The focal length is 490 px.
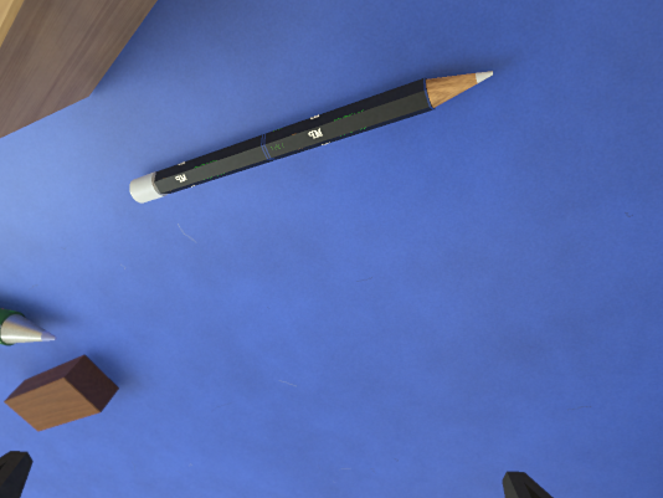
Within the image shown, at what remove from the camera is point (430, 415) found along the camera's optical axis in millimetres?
229

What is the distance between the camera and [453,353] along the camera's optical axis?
0.673 feet

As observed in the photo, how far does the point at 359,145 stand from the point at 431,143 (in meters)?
0.023

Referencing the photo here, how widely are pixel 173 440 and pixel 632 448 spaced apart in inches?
9.60

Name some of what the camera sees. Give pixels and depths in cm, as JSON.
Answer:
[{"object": "pencil", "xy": [306, 134], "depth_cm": 15.7}, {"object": "block", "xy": [62, 394], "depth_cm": 26.7}]

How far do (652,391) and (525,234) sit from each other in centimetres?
8.5

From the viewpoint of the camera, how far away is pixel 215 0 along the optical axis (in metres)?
0.150

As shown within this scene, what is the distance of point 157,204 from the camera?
0.200 meters

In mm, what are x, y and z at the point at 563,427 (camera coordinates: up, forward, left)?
(-76, 213, -98)

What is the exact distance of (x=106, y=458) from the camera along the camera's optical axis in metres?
0.337

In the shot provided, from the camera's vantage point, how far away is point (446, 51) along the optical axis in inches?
5.63

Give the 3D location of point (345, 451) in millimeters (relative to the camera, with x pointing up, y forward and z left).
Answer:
(-108, 261, -7)

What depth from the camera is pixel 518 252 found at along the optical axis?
17.3cm

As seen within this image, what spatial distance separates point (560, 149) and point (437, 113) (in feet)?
0.125

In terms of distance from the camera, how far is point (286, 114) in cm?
16.5
